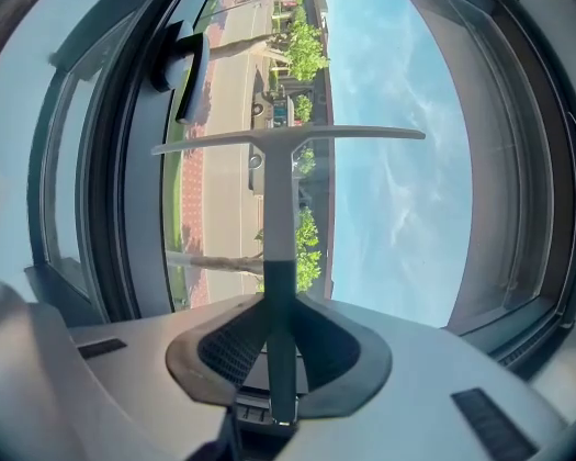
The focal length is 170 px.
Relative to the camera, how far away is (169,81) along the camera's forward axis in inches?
4.76

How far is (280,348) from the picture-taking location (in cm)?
10.3

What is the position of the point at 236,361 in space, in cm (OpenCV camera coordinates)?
(-2.8, 7.5, 8.0)

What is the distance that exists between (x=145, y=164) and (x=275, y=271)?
0.622ft

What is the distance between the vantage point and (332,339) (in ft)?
0.239

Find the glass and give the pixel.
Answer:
(399, 175)

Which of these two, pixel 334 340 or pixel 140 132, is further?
pixel 140 132

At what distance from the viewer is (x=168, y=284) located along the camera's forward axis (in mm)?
198

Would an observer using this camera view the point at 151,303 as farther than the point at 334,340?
Yes

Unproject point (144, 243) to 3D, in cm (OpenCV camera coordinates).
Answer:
(-16.7, 1.8, 15.7)

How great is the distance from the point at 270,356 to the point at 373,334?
0.249ft

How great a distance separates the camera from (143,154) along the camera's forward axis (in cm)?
14.0

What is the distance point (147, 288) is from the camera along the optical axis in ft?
0.524

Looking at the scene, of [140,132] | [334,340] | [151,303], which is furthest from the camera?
[151,303]

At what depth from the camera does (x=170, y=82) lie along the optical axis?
0.124 meters

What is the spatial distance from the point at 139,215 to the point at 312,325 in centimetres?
20.2

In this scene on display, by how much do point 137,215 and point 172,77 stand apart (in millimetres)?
171

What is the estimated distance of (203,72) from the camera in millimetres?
123

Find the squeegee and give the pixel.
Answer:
(289, 136)
